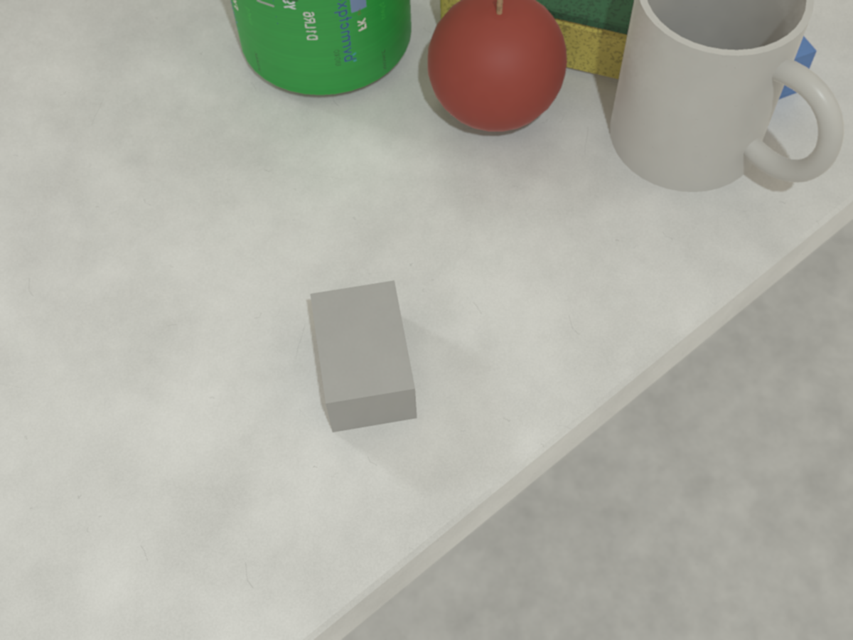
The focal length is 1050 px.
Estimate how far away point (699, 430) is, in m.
1.297
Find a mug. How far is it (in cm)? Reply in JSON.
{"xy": [716, 94], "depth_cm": 42.8}
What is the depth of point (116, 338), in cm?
45.0
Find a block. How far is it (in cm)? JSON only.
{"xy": [363, 356], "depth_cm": 41.2}
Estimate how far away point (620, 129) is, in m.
0.482
